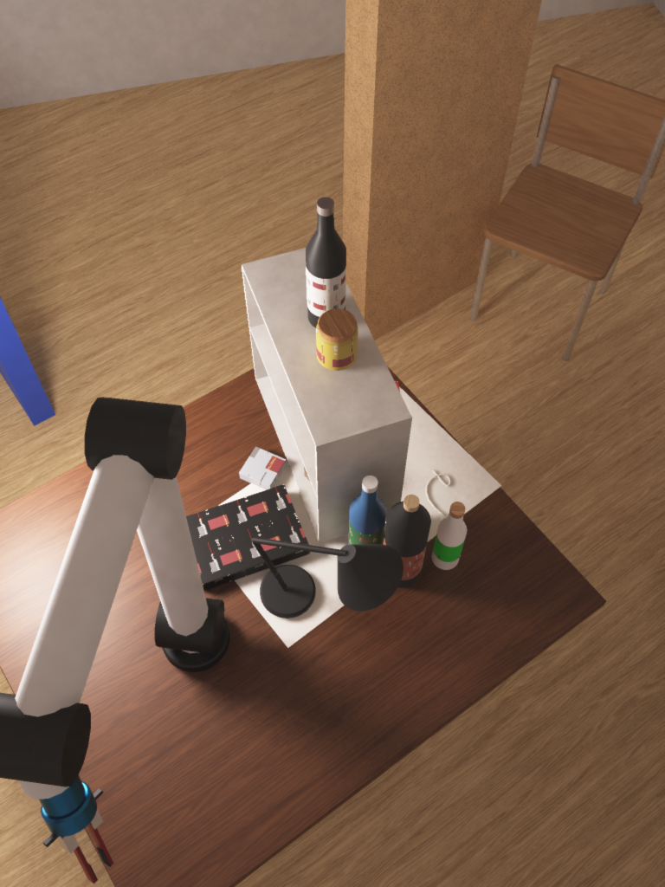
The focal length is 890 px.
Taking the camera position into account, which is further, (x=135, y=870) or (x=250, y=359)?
(x=250, y=359)

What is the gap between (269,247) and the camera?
11.833 feet

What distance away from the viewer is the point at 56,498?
2.04 meters

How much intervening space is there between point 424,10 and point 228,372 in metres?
1.44

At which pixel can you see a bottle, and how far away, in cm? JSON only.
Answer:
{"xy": [367, 515], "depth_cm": 177.7}

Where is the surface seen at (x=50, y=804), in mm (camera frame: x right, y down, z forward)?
(-384, 491, 1209)

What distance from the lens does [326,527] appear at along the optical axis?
6.325 ft

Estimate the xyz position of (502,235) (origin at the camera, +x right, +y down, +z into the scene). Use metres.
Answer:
(0.576, -0.705, 3.006)

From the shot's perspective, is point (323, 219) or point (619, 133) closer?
point (323, 219)

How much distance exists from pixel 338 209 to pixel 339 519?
2140mm

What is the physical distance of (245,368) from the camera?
328.0 centimetres

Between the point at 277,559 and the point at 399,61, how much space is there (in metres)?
1.38

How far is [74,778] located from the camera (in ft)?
3.89

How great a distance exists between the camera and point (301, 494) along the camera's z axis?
2.04m

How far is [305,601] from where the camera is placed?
188.6 cm

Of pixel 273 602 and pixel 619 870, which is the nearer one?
pixel 273 602

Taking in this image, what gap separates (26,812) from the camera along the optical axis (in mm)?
2464

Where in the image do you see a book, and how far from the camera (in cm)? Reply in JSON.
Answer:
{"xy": [235, 532], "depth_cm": 195.4}

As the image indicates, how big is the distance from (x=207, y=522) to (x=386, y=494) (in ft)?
1.33
